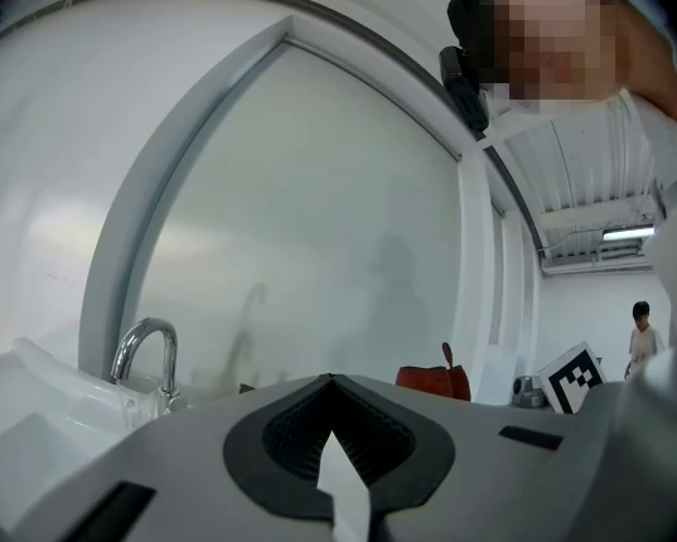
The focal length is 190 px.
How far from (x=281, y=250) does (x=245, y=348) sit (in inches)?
13.17

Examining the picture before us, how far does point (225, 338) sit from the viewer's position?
488 mm

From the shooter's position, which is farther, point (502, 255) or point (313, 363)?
point (502, 255)

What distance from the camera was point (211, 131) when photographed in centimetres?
53.2

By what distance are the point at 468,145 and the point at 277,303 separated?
1.937 meters

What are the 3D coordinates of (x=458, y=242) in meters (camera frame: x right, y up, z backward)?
(0.826, 0.206, -1.202)

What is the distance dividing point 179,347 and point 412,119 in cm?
185.2

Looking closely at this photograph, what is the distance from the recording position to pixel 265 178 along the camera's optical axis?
613mm

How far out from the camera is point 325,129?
771mm

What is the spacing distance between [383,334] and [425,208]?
756 millimetres

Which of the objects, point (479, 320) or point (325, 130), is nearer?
point (325, 130)

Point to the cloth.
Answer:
[435,380]

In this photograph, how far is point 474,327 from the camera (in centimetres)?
101.1

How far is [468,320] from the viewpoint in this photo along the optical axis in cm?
105.1

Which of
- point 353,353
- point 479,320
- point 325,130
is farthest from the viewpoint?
point 479,320

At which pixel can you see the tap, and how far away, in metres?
[170, 359], 0.252 metres

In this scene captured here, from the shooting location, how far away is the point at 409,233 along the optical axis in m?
0.928

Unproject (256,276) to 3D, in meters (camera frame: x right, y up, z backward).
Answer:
(-0.254, -0.015, -0.561)

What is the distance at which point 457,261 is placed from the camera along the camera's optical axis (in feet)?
3.807
